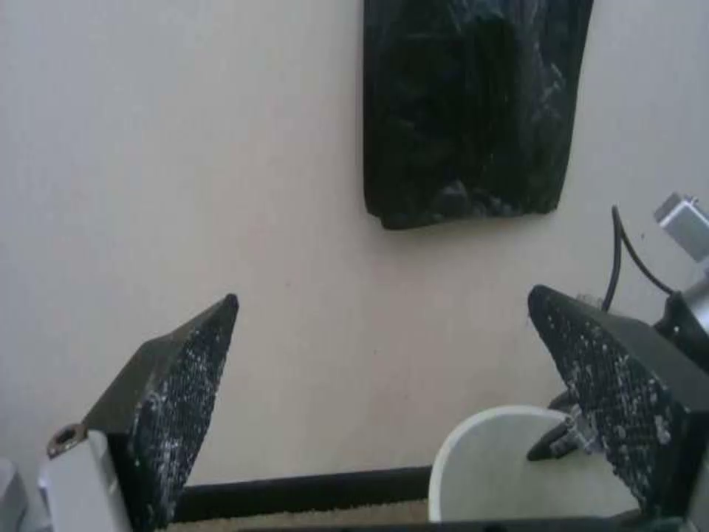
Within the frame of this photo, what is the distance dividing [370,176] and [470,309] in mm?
241

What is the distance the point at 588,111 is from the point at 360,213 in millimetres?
335

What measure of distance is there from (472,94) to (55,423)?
0.713m

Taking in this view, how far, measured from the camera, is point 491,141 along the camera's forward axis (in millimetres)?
476

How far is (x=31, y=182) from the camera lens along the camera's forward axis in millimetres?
451

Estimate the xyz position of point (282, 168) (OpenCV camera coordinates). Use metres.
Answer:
(-0.095, -0.100, 0.481)

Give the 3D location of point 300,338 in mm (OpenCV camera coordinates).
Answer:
(-83, 82, 564)

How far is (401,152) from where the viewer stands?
46.5 cm

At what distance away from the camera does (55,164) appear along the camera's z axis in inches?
17.66

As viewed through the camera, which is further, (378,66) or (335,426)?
(335,426)

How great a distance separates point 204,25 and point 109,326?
1.142 feet

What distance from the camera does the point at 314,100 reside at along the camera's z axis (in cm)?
45.7

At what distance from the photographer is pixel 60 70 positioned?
1.368 ft

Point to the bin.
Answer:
[479,465]

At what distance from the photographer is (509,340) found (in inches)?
23.91

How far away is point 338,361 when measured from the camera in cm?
58.5
